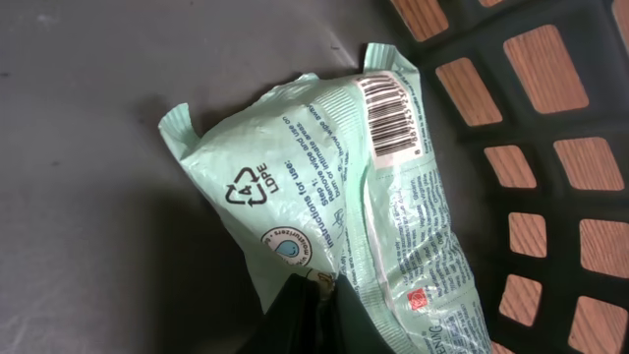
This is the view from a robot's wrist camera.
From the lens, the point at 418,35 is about 100 millimetres away.
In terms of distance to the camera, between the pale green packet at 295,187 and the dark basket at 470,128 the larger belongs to the dark basket.
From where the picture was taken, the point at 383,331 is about 97 millimetres away.
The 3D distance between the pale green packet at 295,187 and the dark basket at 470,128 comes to 70 millimetres.
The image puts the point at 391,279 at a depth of 98 millimetres.
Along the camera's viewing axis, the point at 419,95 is 101 millimetres out.
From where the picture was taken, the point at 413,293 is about 99 millimetres away.
